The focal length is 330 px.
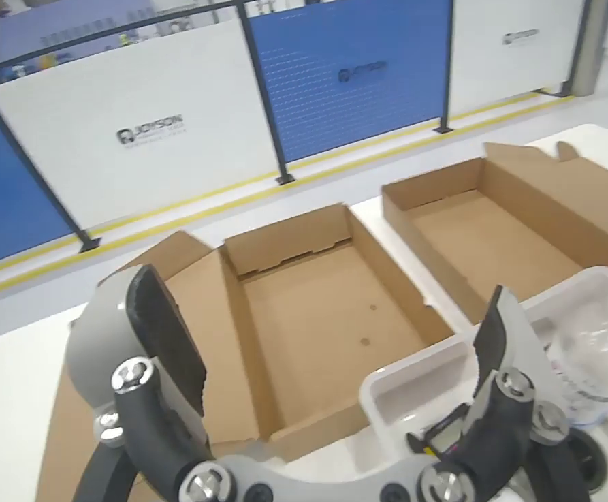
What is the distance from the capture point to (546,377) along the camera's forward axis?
3.22 inches

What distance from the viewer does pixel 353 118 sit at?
2.569m

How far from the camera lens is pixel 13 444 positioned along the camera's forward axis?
1.287 ft

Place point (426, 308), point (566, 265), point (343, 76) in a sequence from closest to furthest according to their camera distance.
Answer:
point (426, 308) < point (566, 265) < point (343, 76)

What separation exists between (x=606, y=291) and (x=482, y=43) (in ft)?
9.718

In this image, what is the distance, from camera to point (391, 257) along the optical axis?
1.413 feet

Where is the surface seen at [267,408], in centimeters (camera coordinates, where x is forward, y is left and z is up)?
(33.6, 3.9, -16.6)

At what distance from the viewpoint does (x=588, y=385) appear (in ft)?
0.744

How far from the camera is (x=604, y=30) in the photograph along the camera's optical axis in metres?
2.506

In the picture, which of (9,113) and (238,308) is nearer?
(238,308)

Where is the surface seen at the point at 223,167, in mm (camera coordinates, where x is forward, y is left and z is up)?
(2482, 592, 612)

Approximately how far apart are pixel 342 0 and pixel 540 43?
1.855 meters

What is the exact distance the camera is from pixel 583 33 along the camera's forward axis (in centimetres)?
260.7

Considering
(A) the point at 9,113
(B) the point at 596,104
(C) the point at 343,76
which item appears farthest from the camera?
(B) the point at 596,104

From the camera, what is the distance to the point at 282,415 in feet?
1.170

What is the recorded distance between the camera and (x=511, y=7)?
2384 millimetres

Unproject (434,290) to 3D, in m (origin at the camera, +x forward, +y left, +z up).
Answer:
(0.454, -0.188, -0.057)

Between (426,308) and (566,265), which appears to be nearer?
(426,308)

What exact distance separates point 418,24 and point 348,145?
0.968 metres

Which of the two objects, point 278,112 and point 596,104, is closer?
point 278,112

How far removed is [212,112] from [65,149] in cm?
92.8

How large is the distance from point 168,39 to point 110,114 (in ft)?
1.867

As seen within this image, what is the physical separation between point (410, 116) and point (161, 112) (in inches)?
74.46
